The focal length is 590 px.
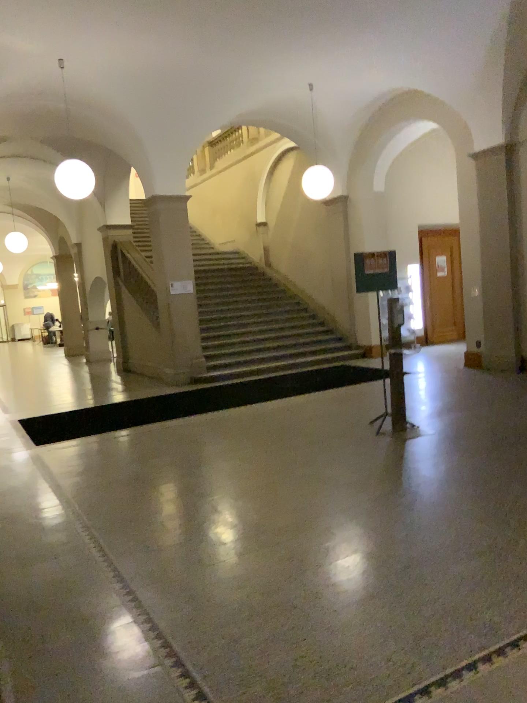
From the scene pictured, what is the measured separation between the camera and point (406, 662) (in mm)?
2311

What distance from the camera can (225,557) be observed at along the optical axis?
3.33 metres

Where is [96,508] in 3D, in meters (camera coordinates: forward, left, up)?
(4.28, 1.21, -1.20)

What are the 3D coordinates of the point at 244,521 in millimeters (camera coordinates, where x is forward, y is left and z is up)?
(3828, 118, -1162)

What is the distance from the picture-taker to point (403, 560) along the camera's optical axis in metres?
3.13

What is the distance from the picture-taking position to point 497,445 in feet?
16.2

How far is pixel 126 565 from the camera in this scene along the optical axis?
10.9ft

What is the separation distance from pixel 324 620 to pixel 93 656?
1009 mm

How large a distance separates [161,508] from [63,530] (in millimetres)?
673

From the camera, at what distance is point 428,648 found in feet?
7.82

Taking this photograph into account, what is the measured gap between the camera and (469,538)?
11.0ft

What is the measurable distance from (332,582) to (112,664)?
1118 millimetres

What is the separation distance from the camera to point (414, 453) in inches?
195

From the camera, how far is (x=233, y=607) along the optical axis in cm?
280

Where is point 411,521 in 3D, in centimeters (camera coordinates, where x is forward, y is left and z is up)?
(362, -92, -110)
